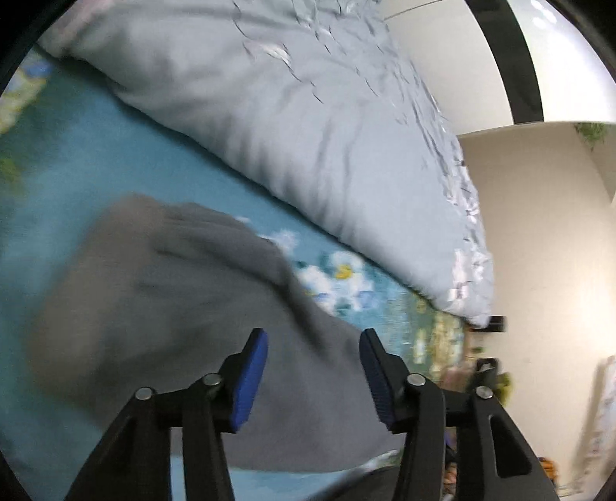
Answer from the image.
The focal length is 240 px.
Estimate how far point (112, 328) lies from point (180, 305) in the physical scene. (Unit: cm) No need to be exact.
Around 6 centimeters
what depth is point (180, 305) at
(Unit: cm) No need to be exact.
Around 16 centimeters
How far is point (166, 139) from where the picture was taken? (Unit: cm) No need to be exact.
Around 16 centimeters
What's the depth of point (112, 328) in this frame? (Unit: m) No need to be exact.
Around 0.12 meters
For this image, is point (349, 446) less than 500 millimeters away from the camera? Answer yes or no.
Yes
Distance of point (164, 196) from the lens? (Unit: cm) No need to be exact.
Around 16 centimeters
